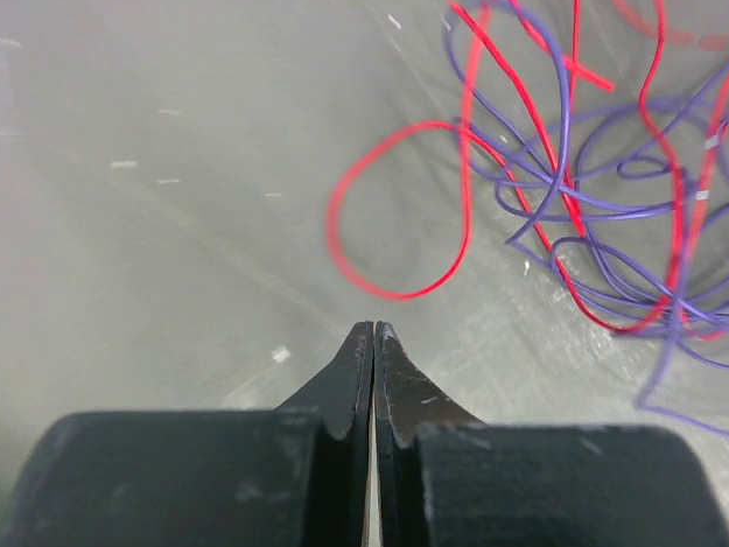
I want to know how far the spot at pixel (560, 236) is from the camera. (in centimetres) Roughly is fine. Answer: 19
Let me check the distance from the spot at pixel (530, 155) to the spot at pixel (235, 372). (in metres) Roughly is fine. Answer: 0.16
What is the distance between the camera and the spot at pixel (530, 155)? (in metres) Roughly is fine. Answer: 0.19
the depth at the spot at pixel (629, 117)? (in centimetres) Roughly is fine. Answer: 18
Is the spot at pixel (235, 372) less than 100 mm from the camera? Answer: No
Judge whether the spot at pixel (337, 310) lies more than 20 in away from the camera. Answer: No
